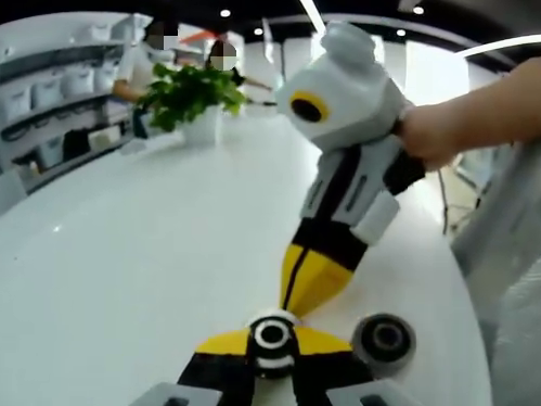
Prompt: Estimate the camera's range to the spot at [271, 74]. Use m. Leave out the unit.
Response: 4.463

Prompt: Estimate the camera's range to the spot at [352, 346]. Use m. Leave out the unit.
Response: 0.108

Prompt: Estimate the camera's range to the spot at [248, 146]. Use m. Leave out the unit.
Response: 0.661

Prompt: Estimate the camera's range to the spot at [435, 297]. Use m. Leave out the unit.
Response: 0.145

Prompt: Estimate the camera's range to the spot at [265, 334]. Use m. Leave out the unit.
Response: 0.117

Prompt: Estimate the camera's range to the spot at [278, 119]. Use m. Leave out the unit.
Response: 1.363

